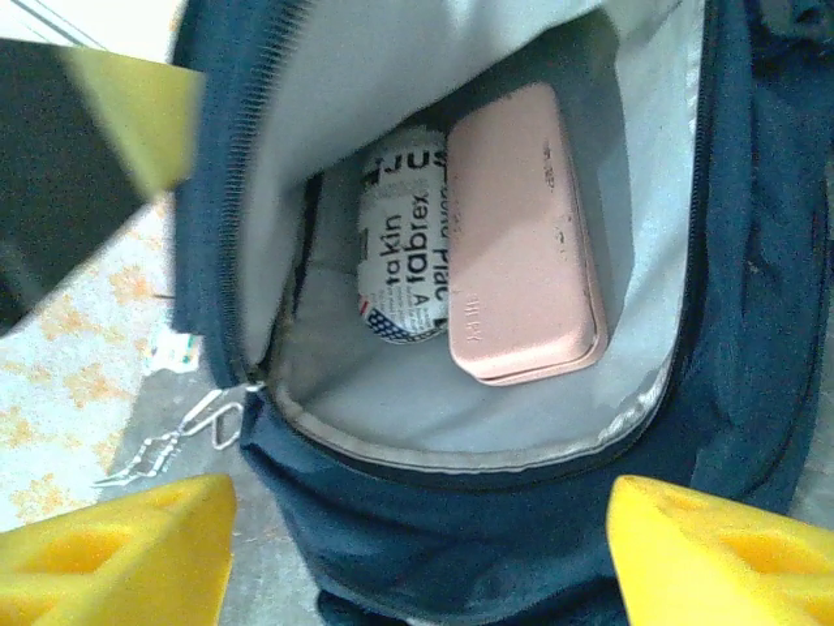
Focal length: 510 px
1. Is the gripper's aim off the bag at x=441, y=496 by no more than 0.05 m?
No.
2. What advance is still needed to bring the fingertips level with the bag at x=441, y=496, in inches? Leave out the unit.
4.0
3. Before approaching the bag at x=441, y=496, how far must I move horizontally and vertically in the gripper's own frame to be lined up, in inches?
0.3 right / 4.1 down
